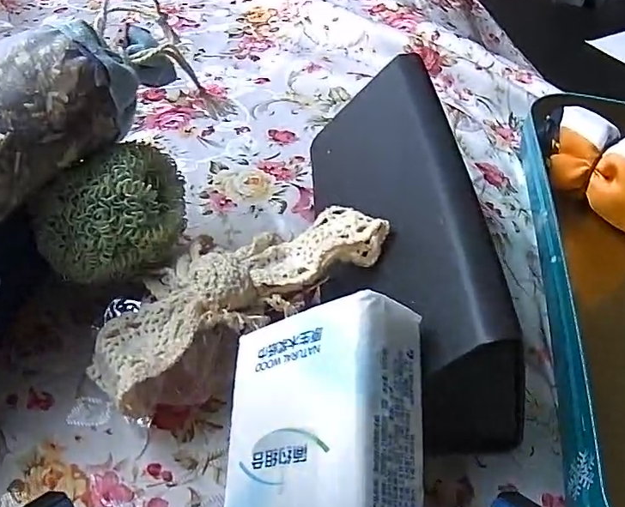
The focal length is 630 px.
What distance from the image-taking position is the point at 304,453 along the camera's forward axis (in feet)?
0.49

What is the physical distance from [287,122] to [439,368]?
8.00 inches

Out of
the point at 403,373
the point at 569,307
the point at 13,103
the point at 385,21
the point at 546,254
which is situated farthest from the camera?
the point at 385,21

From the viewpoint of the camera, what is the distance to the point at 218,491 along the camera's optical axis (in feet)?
0.61

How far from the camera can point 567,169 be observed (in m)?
0.31

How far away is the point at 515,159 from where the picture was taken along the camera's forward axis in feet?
1.13

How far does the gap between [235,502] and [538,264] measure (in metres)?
0.18

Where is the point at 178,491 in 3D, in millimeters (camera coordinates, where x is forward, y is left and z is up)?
(185, 41, -73)

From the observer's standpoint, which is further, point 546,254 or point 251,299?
point 546,254

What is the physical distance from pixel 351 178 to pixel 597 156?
0.462 ft

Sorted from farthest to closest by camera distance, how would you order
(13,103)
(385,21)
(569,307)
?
1. (385,21)
2. (569,307)
3. (13,103)

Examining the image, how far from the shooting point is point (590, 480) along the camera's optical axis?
0.18 meters

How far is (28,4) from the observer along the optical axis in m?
0.49

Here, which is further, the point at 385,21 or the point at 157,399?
the point at 385,21

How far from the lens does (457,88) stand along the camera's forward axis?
14.87 inches

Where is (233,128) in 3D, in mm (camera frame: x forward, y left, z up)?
(333, 41, 66)

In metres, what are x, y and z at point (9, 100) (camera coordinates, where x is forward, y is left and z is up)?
(0.190, 0.098, 0.053)

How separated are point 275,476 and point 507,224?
0.631ft

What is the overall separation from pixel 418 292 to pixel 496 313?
2.9cm

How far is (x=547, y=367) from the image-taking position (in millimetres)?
232

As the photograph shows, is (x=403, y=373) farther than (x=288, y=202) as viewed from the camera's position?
No

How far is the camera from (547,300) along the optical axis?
0.25 meters

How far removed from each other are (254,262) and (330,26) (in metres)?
0.25
